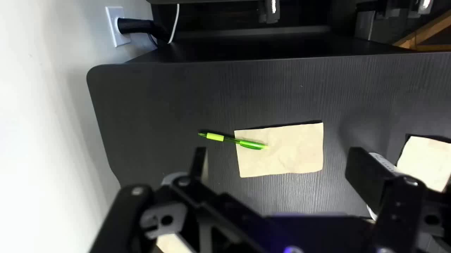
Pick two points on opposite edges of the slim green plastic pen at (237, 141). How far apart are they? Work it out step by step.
Physical size ≈ 13.3 cm
Edges: (198, 133), (265, 148)
Apparent size = sqrt((265 - 198)^2 + (148 - 133)^2) = 69 px
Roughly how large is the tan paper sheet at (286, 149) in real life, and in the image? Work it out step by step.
Physical size ≈ 16.5 cm
Edges: (237, 154), (322, 147)
Apparent size = sqrt((322 - 237)^2 + (154 - 147)^2) = 85 px
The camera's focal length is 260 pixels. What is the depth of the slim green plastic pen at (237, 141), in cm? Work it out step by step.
Depth = focal length * physical size / apparent size = 260 * 13.3 / 69 = 50.1 cm
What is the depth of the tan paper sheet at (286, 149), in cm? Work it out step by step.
Depth = focal length * physical size / apparent size = 260 * 16.5 / 85 = 50.5 cm
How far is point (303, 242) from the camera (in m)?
0.08
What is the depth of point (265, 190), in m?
0.55
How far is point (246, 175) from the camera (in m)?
0.53
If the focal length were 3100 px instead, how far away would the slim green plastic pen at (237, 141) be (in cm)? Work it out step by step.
Depth = focal length * physical size / apparent size = 3100 * 13.3 / 69 = 597.5 cm
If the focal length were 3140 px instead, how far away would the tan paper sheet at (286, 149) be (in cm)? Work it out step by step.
Depth = focal length * physical size / apparent size = 3140 * 16.5 / 85 = 609.5 cm
